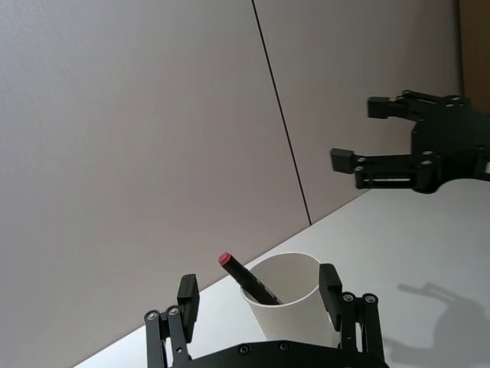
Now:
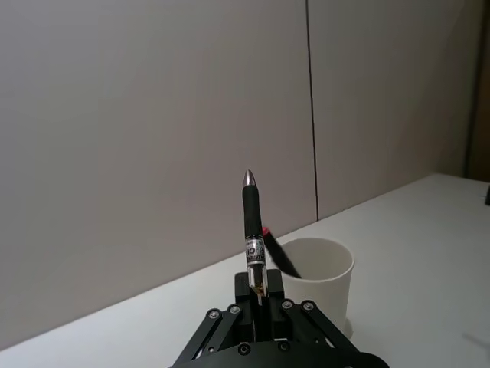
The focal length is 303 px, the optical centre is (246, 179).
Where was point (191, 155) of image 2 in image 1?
[160, 185]
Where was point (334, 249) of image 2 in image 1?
[306, 263]
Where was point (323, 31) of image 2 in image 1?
[276, 35]
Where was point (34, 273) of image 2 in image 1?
[18, 332]
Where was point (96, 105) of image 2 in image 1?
[52, 156]
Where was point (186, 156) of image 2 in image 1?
[155, 188]
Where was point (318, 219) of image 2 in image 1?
[310, 223]
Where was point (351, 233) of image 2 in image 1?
[343, 233]
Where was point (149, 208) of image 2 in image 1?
[127, 246]
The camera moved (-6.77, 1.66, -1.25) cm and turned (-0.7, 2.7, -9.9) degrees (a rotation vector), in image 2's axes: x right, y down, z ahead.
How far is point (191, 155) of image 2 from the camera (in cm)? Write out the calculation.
Same point in image 1: (160, 185)
Lens distortion: small
With the camera's turn undone = (160, 185) rotated by (0.7, -2.7, 9.9) degrees = (145, 165)
Disparity in x = 145 - 191 = -46 px
Pixels from centre = 145 - 246 = -101 px
Depth = (focal length * move right - pixels from centre * move ahead) / disparity = (303 * (-6.77) - (-101) * (-1.25)) / (-46) = (-2051.31 - 126.25) / (-46) = -2177.56 / (-46) = 47.3 cm
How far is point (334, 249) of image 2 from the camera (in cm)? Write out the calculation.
Same point in image 1: (306, 263)
Lens distortion: small
With the camera's turn undone = (306, 263) rotated by (0.7, -2.7, 9.9) degrees = (276, 266)
Disparity in x = 276 - 334 = -58 px
Pixels from centre = 276 - 246 = 30 px
Depth = (focal length * move right - pixels from centre * move ahead) / disparity = (303 * (-6.77) - 30 * (-1.25)) / (-58) = (-2051.31 - (-37.5)) / (-58) = -2013.81 / (-58) = 34.7 cm
